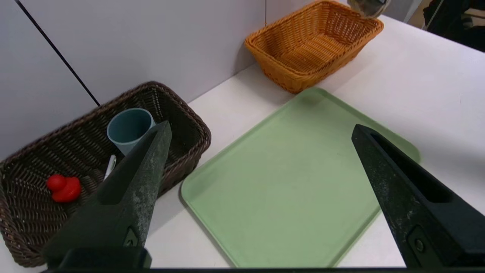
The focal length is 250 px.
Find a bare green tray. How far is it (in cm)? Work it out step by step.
Position in the image: (278, 196)
Edge pixels: (260, 123), (353, 242)
Span in the image = √((353 − 260)² + (242 − 123)²) = 151 px
True span ≈ 27.1 cm
Depth = focal length × true span ÷ span in the image = 250 × 27.1 ÷ 151 = 44.9 cm
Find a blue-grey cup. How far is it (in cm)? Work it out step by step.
Position in the image: (129, 126)
Edge pixels: (113, 143), (145, 109)
Span in the image = √((145 − 113)² + (143 − 109)²) = 47 px
True span ≈ 7.2 cm
Depth = focal length × true span ÷ span in the image = 250 × 7.2 ÷ 47 = 38.3 cm
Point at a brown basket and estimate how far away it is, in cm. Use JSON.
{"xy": [71, 152], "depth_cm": 42.7}
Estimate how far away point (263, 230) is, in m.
0.39
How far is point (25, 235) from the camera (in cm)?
32.0
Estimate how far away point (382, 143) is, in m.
0.11
